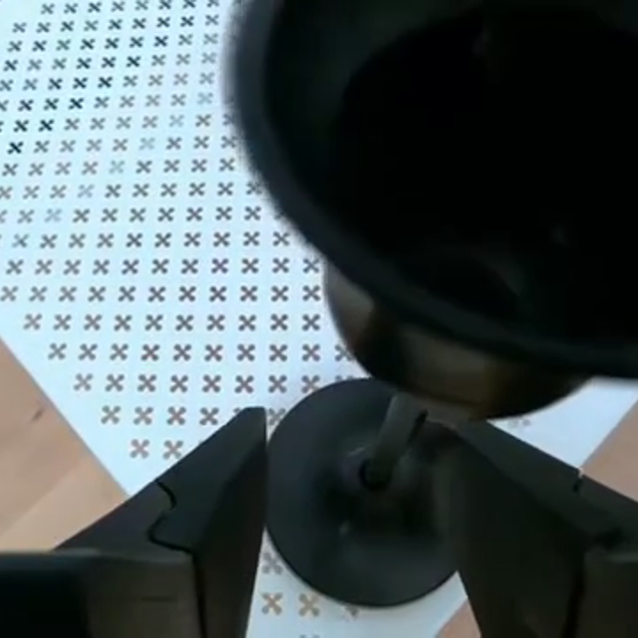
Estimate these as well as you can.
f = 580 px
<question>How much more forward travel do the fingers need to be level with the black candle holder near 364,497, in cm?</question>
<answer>4.2 cm.</answer>
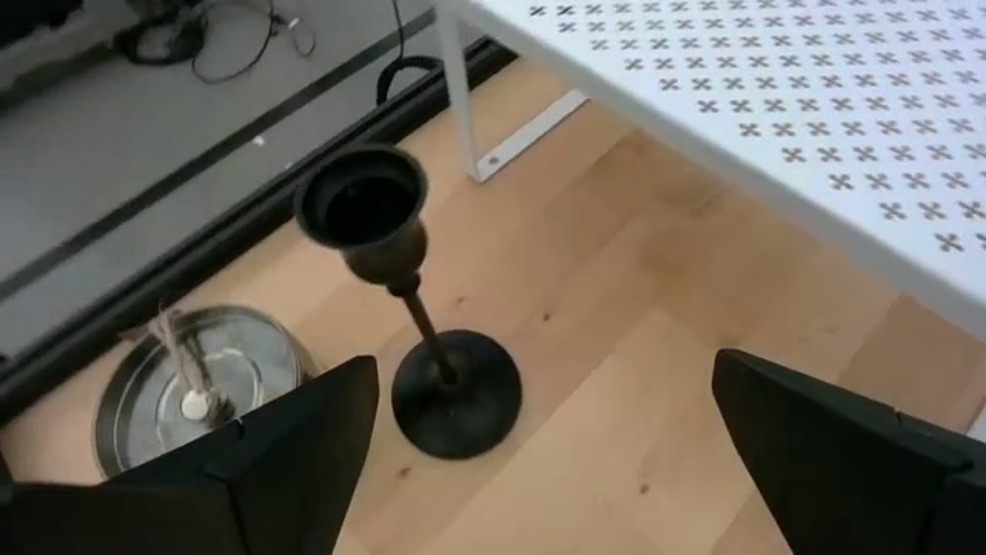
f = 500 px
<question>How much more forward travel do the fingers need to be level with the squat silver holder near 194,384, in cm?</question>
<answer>6.5 cm.</answer>
